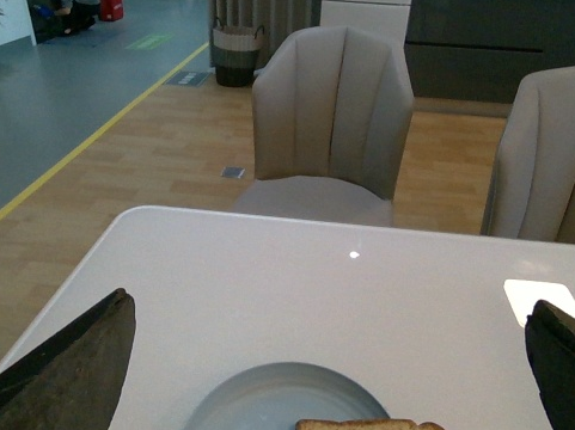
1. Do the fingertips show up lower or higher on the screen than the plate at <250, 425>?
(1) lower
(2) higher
2
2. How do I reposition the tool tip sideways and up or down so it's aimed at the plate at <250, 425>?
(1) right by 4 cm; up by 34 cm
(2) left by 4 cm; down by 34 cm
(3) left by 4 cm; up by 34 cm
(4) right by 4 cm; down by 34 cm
2
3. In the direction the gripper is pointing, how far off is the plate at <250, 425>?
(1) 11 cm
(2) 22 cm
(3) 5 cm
2
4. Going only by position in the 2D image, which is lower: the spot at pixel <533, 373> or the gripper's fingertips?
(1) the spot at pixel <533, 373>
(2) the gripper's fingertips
1
